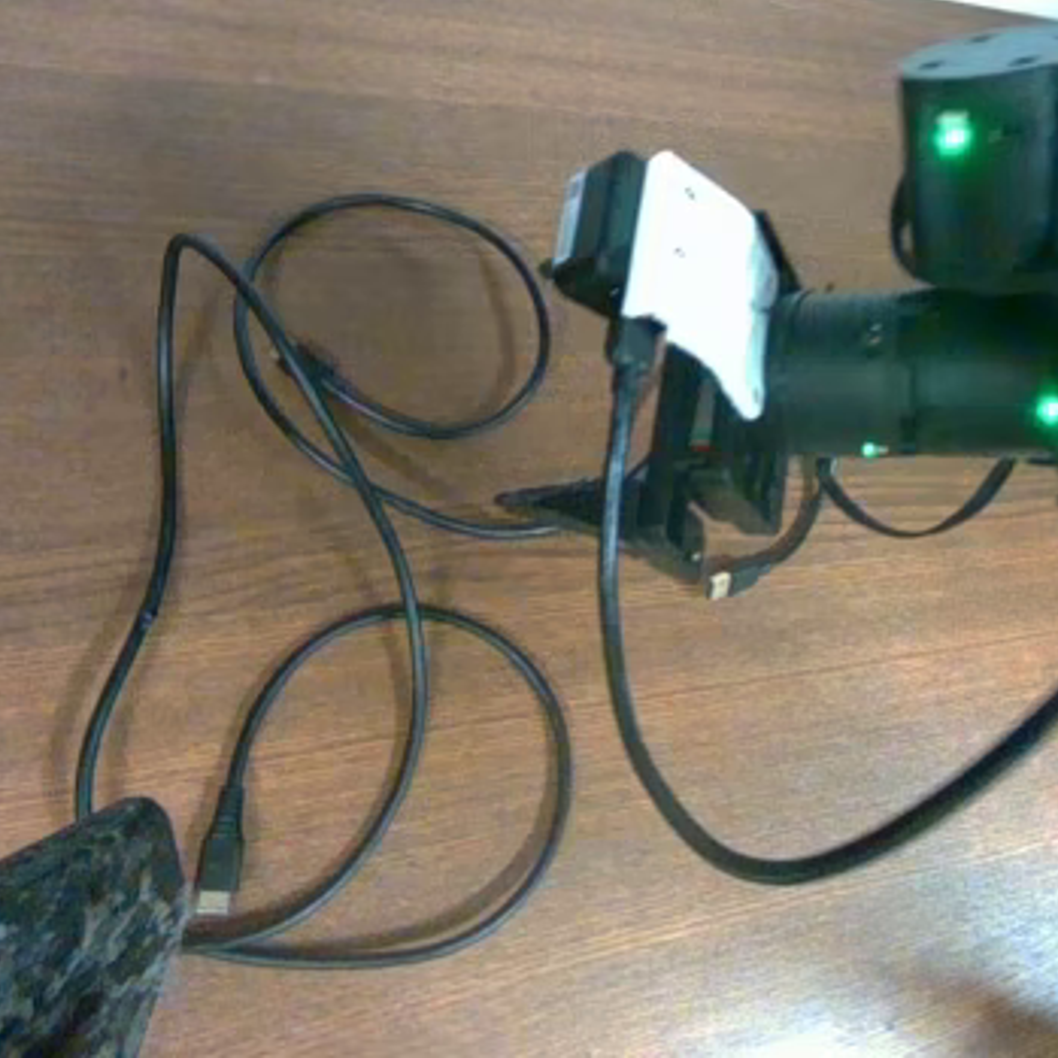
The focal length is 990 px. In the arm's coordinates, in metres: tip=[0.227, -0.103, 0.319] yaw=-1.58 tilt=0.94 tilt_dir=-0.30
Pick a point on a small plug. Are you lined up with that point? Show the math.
Small plug: pixel (219, 874)
Where the gripper would land if lowered vertically: (357, 935)
Offset right in the picture: about -0.053 m
Offset up in the picture: about 0.021 m
Picture right, in the arm's axes = (cos(yaw), sin(yaw)) = (cos(-1.58), sin(-1.58)) = (-0.009, -1.000)
Picture up, in the arm's axes = (-sin(yaw), cos(yaw)) = (1.000, -0.009)
Move = offset right * picture right + offset up * picture up = -0.053 * (-0.009, -1.000) + 0.021 * (1.000, -0.009) = (0.021, 0.053) m
New position = tip + move = (0.227, -0.103) + (0.021, 0.053) = (0.248, -0.050) m
Length of the move = sqrt(0.021^2 + 0.053^2) = 0.057 m
Lined up (within 0.02 m)? 0.057 >= 0.02, so no
